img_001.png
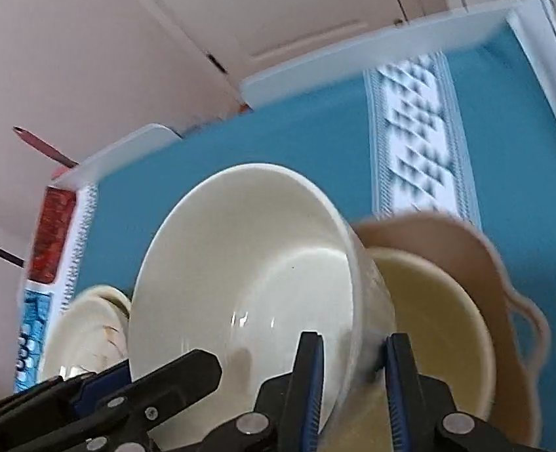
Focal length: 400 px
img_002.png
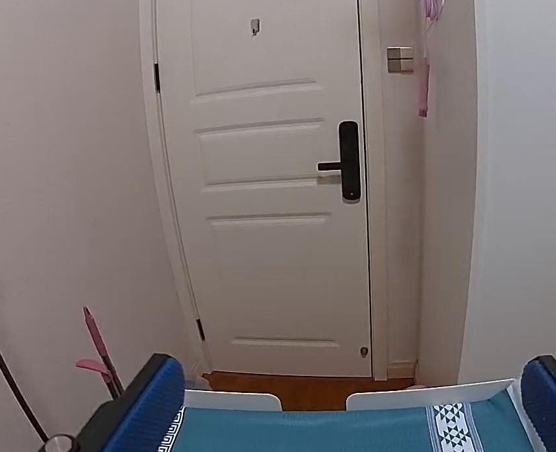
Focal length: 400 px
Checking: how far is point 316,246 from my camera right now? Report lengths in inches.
approximately 63.7 in
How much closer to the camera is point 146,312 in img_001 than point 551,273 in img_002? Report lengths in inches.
17.2 in
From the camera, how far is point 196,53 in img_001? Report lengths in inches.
approximately 62.8 in
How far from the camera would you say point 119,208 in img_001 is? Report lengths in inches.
approximately 19.5 in
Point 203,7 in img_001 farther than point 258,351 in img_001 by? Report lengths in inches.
approximately 47.8 in
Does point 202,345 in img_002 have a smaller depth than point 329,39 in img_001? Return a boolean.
false
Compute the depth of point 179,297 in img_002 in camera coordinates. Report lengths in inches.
approximately 72.6 in
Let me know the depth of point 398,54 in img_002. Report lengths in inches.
approximately 49.4 in
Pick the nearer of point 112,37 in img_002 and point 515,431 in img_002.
point 515,431 in img_002
